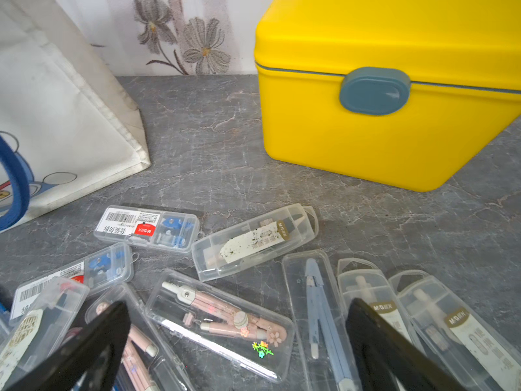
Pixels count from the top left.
Which way should the canvas bag at column 6, row 53 slide to reach the nearer side edge of the photo, right or left? left
Suppose a toy car drives from the canvas bag at column 6, row 53 straight to the photo's left side. Does it have to cross the middle of the photo? no
